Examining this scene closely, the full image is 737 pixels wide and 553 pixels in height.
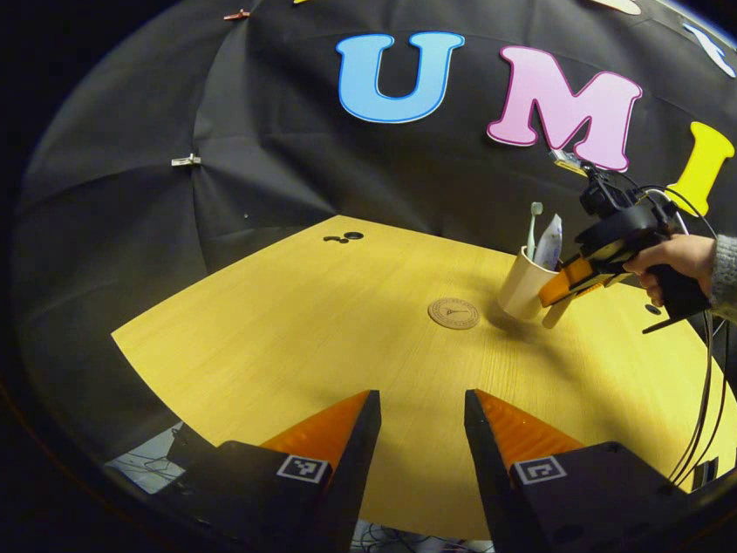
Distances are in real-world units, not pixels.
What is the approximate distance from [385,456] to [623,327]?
0.550 m

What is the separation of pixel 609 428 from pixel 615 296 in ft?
1.548

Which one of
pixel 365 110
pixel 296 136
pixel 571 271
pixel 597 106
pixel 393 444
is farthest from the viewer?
pixel 296 136

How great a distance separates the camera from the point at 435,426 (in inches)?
10.61

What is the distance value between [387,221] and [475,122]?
0.407 meters

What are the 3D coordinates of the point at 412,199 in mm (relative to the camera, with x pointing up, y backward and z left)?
(239, -726, -116)

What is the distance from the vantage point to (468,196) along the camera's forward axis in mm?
644

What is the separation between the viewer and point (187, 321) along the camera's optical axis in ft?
1.306

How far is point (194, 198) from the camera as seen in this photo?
0.710m

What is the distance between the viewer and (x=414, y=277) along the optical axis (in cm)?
56.6

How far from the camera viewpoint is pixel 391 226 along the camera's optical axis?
829mm

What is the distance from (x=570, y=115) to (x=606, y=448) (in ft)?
2.237

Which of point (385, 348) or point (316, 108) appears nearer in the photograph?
point (385, 348)

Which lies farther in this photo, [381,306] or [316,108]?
[316,108]

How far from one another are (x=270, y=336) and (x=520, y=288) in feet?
1.252

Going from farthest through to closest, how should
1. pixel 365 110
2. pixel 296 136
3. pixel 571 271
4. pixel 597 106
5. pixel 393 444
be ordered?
pixel 296 136, pixel 365 110, pixel 597 106, pixel 571 271, pixel 393 444

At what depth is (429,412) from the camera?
28.8 cm

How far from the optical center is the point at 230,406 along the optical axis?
0.273 m

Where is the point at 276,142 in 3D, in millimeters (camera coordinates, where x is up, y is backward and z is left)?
(449, -729, 302)

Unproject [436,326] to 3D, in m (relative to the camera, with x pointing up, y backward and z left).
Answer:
(-0.091, -0.426, -0.106)

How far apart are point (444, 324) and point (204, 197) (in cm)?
78.8

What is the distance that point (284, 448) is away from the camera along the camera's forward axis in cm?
9.7

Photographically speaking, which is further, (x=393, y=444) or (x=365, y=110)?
(x=365, y=110)
